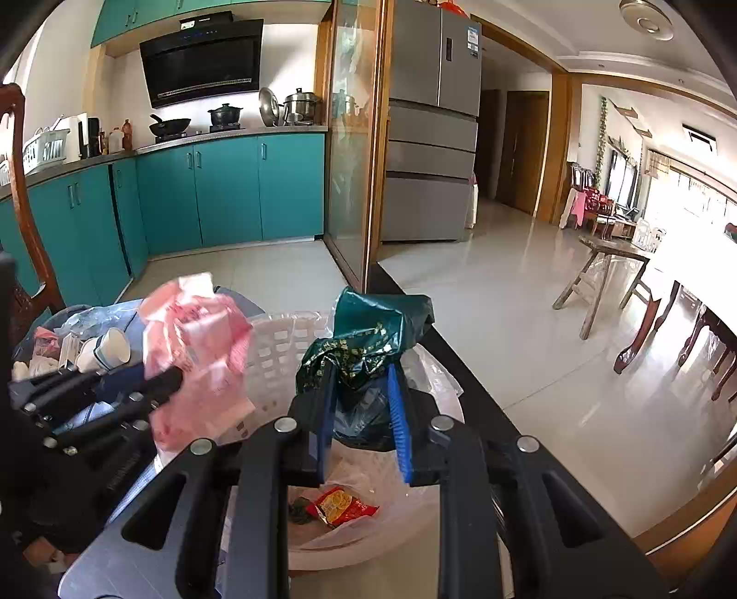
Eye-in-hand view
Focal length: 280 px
Between pixel (499, 352) and pixel (540, 158), the nearer to the camera turns out to be pixel (499, 352).
Pixel (514, 252) and pixel (135, 182) sit about 2.85 m from each other.
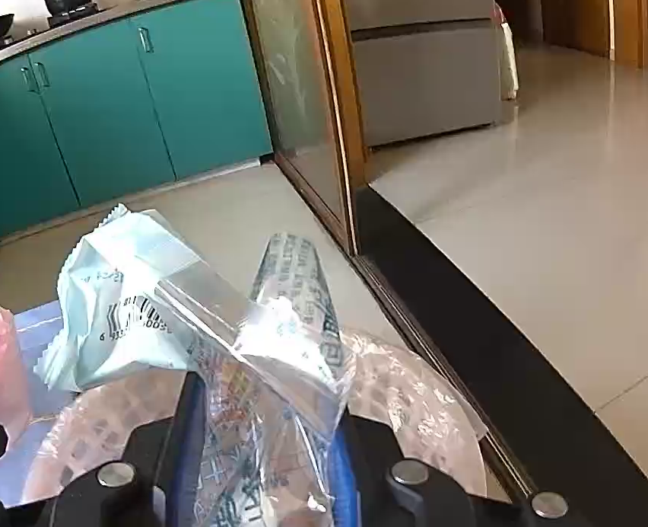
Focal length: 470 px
Between pixel (41, 336) and pixel (177, 155), the nearer to the camera turns out to be pixel (41, 336).
Pixel (541, 460) and pixel (407, 146) sit about 1.51 m from each other.
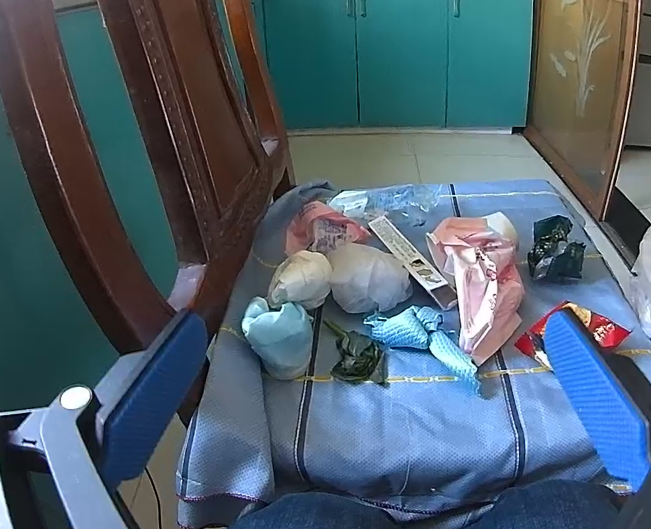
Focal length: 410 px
Between pixel (60, 420) and pixel (27, 278), the nearer to the camera turns out to be pixel (60, 420).
Pixel (60, 420) and pixel (518, 198) sit about 0.59 m from each other.
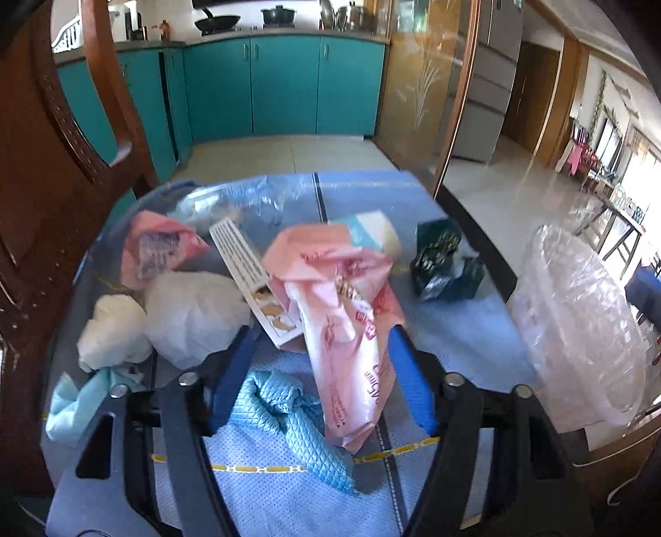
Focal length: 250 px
Between pixel (353, 431) and pixel (480, 330), the nearer to the camera turns out to be pixel (353, 431).
Pixel (385, 114) and pixel (322, 471) sit about 1.78 m from each other.
